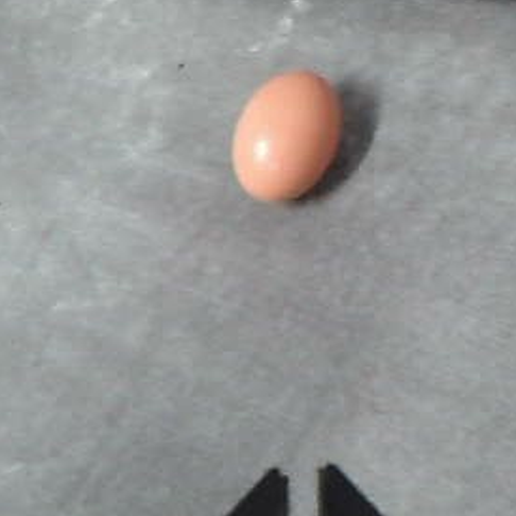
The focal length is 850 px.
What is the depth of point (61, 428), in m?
0.38
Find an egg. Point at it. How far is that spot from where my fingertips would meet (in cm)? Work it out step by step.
Where the fingertips would meet: at (305, 493), depth ≈ 12.3 cm
Egg: at (290, 125), depth ≈ 34.7 cm
Forward = object depth - fingertip depth = 34.7 - 12.3 = 22.4 cm
Right of the fingertips ≈ -0.4 cm
Down from the fingertips ≈ -9.6 cm
Total distance = √(forward² + right² + down²) = √(22.4² + (-0.4)² + (-9.6)²) = 24.4 cm
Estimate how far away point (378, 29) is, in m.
0.40
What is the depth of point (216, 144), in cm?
40.8
